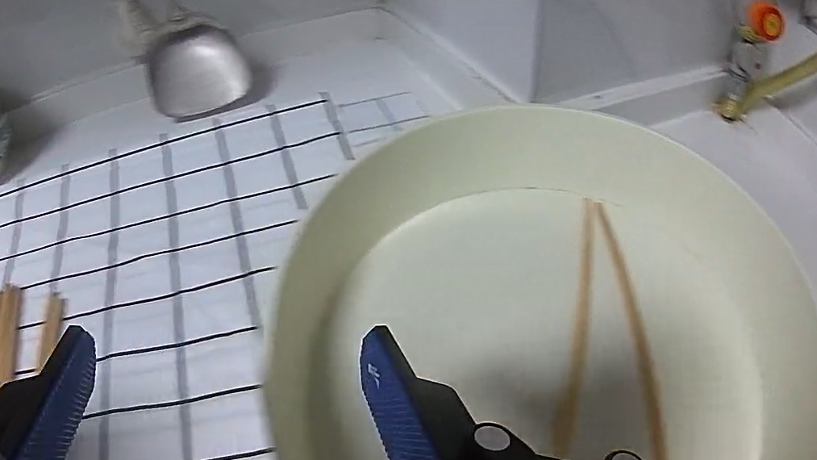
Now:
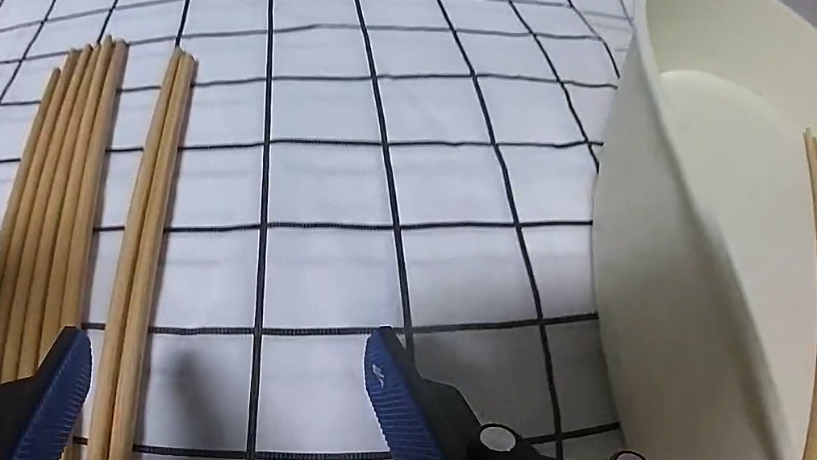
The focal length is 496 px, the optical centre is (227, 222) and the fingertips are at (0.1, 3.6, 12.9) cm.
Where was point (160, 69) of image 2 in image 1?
[43, 309]
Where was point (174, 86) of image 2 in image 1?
[51, 322]
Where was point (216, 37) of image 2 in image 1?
[78, 277]
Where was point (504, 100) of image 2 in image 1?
[271, 289]
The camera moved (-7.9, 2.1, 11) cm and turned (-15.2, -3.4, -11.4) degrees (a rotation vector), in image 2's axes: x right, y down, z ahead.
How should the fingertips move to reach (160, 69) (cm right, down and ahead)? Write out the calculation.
Match in image 1: (43, 309)
Lens distortion: too large to triangulate
Estimated depth: about 23.0 cm
Right of the camera: about -3.3 cm
Down from the camera: about -7.4 cm
Offset = (right, down, depth) - fingertips = (-3.3, -7.4, 23.0) - (0.1, 3.6, 12.9) = (-3.4, -11.0, 10.1) cm
Between the fingers? no
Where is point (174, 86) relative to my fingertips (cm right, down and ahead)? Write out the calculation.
Match in image 1: (51, 322)
Lens distortion: too large to triangulate
Estimated depth: about 21.8 cm
Right of the camera: about -2.4 cm
Down from the camera: about -6.2 cm
Offset = (right, down, depth) - fingertips = (-2.4, -6.2, 21.8) - (0.1, 3.6, 12.9) = (-2.5, -9.8, 8.9) cm
Between the fingers? no
